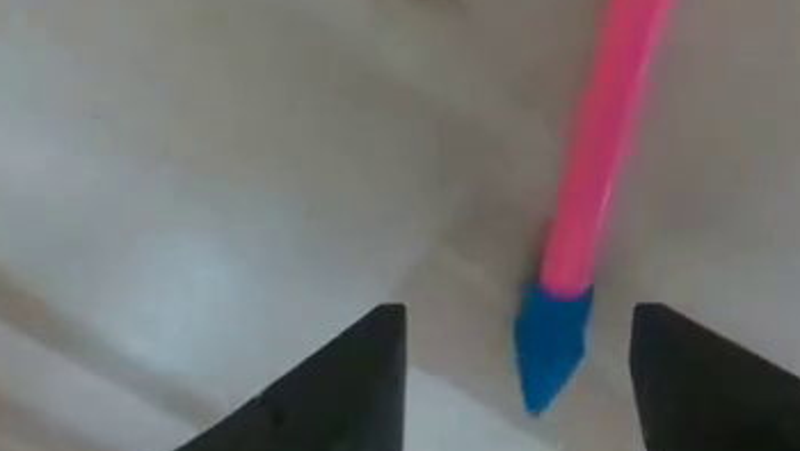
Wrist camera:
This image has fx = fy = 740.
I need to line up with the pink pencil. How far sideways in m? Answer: My estimate is 0.007 metres to the right.
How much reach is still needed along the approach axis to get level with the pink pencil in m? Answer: Something like 0.012 metres.
